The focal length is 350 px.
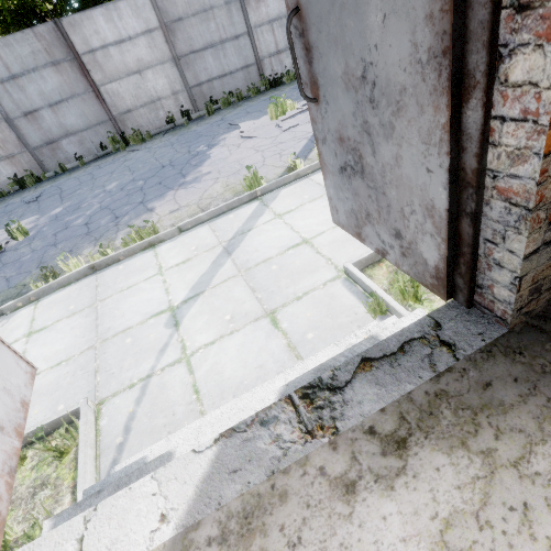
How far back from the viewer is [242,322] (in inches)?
156

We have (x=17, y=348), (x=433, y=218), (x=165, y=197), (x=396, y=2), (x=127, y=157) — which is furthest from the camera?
(x=127, y=157)

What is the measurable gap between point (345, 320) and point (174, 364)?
1.87 meters

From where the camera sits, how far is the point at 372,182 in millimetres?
1913

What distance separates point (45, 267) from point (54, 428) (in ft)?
11.1

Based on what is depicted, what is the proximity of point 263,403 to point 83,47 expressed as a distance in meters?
14.1

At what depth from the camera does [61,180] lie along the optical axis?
479 inches

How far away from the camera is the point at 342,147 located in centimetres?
205

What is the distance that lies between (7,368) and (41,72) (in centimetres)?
1349

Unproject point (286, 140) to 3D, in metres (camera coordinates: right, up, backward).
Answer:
(0.29, 3.19, -8.69)

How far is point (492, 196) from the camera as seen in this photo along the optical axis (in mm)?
1300

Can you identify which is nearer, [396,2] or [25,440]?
[396,2]

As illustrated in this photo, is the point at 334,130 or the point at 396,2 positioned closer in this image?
the point at 396,2

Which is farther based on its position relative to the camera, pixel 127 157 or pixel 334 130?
pixel 127 157

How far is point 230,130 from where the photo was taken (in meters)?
11.0

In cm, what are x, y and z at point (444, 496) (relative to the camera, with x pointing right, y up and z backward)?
(57, -74, -109)

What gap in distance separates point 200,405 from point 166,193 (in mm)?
6071

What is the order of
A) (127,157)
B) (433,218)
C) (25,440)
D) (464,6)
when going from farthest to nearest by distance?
(127,157)
(25,440)
(433,218)
(464,6)

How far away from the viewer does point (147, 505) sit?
1.39 m

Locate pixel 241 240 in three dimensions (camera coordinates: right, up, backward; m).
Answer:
(-0.50, 0.51, -5.47)

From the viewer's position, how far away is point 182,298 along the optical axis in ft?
15.4

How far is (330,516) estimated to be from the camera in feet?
3.79

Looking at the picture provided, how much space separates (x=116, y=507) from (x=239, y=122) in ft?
36.4
